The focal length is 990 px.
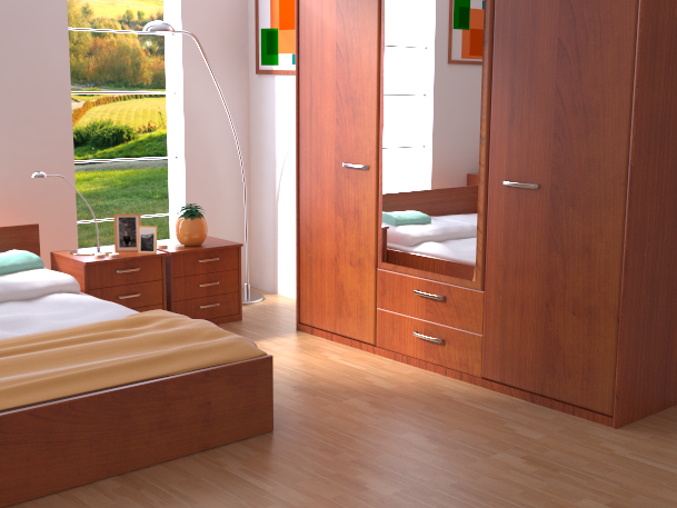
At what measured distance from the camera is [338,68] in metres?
4.77

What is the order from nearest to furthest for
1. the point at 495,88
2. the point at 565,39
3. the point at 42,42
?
the point at 565,39, the point at 495,88, the point at 42,42

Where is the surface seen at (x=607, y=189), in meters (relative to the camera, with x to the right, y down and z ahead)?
(1.02, -0.24, 3.66)

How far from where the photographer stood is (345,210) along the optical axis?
15.9 ft

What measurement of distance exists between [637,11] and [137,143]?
4879 millimetres

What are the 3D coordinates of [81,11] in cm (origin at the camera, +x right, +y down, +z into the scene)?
(-185, -175, 732)

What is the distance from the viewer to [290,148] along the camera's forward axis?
5878 millimetres

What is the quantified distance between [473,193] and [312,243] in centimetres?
115

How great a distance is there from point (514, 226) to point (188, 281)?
193 cm

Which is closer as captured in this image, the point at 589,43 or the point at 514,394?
the point at 589,43

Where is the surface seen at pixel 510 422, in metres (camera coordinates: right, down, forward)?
(0.68, 0.66, 3.82)

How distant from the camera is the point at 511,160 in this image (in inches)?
158

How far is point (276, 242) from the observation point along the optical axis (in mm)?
6090

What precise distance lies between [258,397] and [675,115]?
1.91m

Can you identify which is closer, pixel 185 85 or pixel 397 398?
pixel 397 398

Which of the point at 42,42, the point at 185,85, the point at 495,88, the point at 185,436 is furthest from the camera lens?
the point at 185,85

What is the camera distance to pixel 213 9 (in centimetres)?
590

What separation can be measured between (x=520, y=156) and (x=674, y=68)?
0.68 m

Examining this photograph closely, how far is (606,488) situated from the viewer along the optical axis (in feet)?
10.5

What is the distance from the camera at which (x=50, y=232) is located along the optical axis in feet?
17.8

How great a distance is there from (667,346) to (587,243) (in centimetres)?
57

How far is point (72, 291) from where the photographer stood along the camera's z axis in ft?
15.3

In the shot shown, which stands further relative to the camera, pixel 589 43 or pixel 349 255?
pixel 349 255
